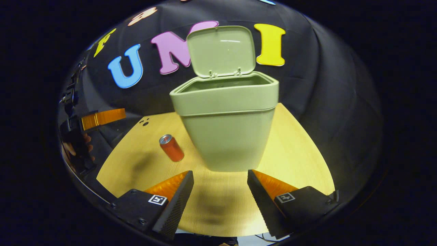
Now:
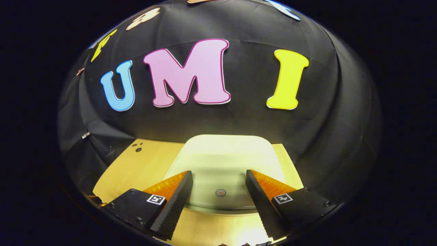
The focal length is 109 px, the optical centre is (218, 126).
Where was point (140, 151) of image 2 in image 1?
[147, 124]
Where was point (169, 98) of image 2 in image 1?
[174, 65]
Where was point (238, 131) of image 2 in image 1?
hidden
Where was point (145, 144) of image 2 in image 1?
[152, 118]
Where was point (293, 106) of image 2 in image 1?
[281, 63]
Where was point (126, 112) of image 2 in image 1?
[134, 87]
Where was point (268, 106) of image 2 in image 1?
[258, 62]
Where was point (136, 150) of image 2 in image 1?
[143, 125]
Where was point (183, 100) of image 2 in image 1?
[186, 64]
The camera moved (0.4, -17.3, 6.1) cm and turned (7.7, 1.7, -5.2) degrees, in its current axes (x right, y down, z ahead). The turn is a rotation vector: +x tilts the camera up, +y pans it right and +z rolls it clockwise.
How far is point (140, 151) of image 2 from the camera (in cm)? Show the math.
In image 1: (147, 124)
Lens distortion: too large to triangulate
Depth by eye ≈ 63.6 cm
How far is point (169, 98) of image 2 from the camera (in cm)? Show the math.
In image 1: (174, 65)
Lens distortion: too large to triangulate
Depth by eye ≈ 43.5 cm
